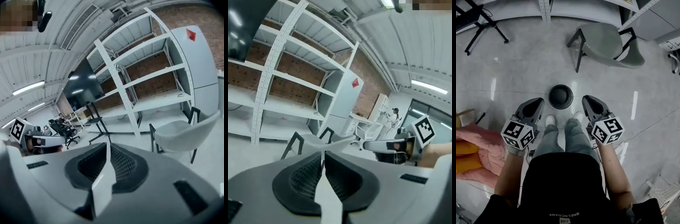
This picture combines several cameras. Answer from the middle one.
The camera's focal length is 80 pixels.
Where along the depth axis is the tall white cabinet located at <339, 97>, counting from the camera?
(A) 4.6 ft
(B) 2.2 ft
A
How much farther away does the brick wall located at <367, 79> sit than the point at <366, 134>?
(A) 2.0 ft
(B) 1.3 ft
A
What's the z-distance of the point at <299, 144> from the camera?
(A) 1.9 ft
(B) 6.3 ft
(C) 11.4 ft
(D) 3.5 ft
A
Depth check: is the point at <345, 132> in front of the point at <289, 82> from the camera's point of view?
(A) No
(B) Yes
A
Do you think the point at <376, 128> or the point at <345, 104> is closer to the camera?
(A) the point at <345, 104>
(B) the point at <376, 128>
A
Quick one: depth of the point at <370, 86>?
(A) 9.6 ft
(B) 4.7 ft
A
